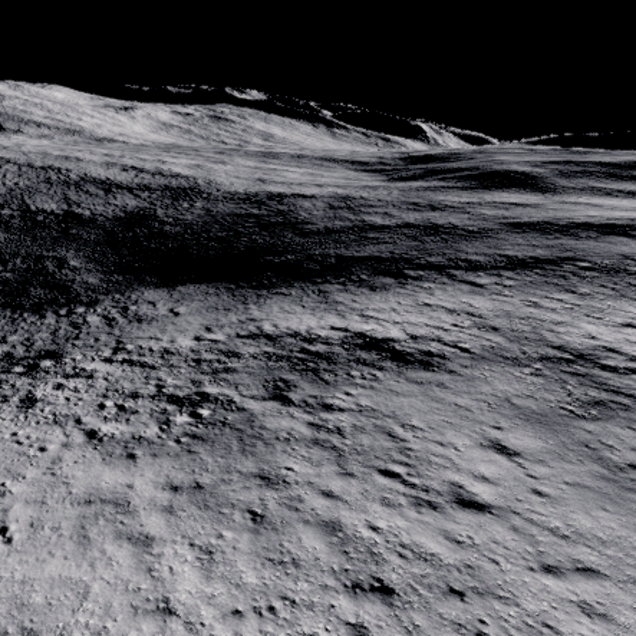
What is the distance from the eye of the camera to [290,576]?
8.87m

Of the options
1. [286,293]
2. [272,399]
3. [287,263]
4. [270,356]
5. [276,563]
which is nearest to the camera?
[276,563]

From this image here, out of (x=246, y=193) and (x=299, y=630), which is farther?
(x=246, y=193)

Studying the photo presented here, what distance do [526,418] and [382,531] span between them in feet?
24.9

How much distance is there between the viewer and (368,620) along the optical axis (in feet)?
25.6

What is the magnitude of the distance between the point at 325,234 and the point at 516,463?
4267 cm

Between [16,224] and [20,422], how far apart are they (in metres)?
52.9

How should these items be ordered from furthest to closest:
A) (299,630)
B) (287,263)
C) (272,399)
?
(287,263), (272,399), (299,630)

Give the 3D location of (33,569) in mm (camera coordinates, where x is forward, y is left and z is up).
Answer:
(9307, 6106, -5402)

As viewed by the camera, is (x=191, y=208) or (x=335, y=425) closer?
(x=335, y=425)

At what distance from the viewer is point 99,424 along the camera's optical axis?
55.1 ft

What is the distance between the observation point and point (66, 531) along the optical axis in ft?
34.5

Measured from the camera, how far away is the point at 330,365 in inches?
832

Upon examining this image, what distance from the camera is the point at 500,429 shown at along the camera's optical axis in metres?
14.5

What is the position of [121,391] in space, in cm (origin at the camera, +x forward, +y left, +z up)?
(2023, 882, -333)

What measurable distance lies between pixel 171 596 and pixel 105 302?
115 ft

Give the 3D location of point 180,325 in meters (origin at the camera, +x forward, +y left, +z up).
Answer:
(31.00, 9.33, -0.59)

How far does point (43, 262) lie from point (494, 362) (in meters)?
47.8

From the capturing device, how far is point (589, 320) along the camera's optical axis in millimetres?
24771

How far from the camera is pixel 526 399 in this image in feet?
54.1

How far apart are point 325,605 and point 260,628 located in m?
1.26

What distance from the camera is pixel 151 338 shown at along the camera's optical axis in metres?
28.8

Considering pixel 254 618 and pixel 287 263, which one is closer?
pixel 254 618
